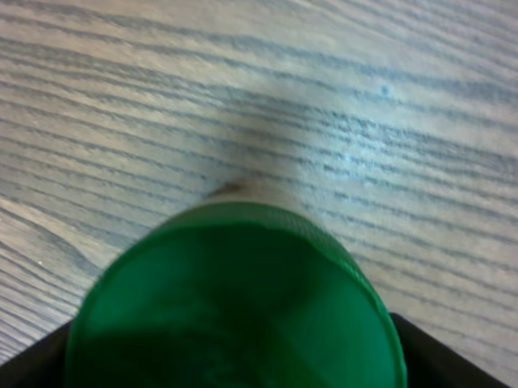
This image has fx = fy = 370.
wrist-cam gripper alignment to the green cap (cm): left 0.2; up 2.4
